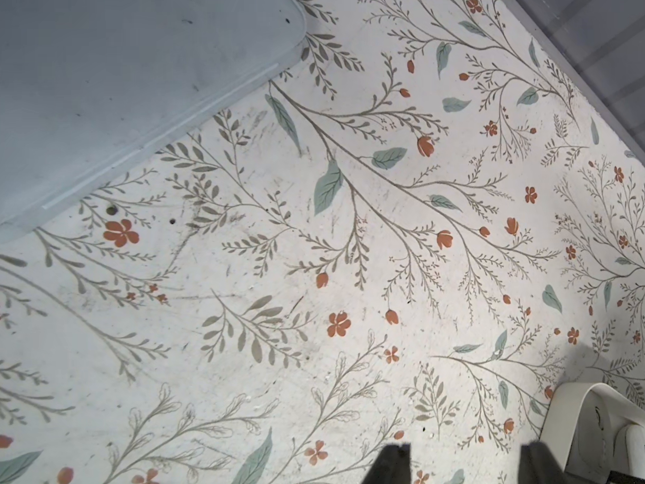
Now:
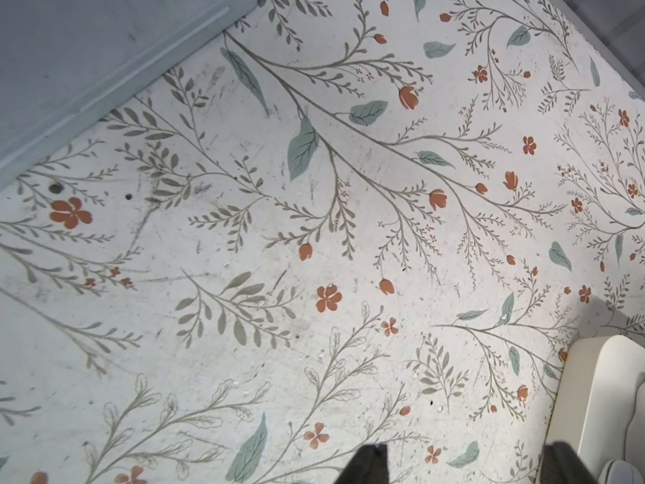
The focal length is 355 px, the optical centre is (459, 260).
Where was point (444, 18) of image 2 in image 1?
[463, 77]
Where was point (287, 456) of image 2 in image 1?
[288, 470]
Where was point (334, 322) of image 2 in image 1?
[342, 347]
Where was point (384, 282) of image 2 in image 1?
[390, 312]
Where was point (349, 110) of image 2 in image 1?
[372, 154]
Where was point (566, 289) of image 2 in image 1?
[555, 330]
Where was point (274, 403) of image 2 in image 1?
[281, 419]
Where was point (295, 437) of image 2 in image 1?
[297, 453]
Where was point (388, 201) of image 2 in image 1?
[400, 238]
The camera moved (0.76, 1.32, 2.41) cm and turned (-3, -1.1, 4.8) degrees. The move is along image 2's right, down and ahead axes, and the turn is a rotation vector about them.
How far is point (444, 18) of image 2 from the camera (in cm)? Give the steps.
In image 1: (463, 77)
Lens distortion: small, but non-square pixels can throw off triangulation
Depth by eye ≈ 29.1 cm
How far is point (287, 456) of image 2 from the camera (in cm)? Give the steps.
In image 1: (288, 470)
Lens distortion: small, but non-square pixels can throw off triangulation
Depth by eye ≈ 21.3 cm
